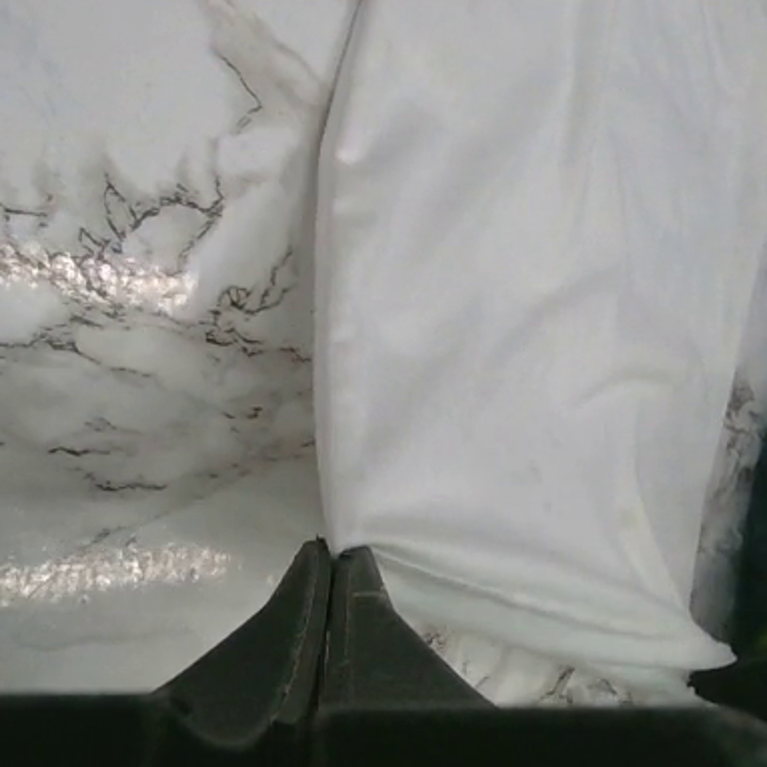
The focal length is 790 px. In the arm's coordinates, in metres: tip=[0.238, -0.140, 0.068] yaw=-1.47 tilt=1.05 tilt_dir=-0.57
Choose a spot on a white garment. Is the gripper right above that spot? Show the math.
White garment: pixel (555, 175)
Spot straight below the gripper: (171, 523)
Gap right in the image ~ 0.164 m
Gap up in the image ~ 0.106 m
Image right, in the arm's axes = (cos(yaw), sin(yaw)) = (cos(-1.47), sin(-1.47)) = (0.101, -0.995)
Image up, in the arm's axes = (-sin(yaw), cos(yaw)) = (0.995, 0.101)
Move = gap right * image right + gap up * image up = 0.164 * (0.101, -0.995) + 0.106 * (0.995, 0.101) = (0.122, -0.152) m
New position = tip + move = (0.238, -0.140) + (0.122, -0.152) = (0.360, -0.292) m
Distance to move = sqrt(0.122**2 + (-0.152)**2) = 0.195 m
Lined up (within 0.02 m)? 0.195 >= 0.02, so no
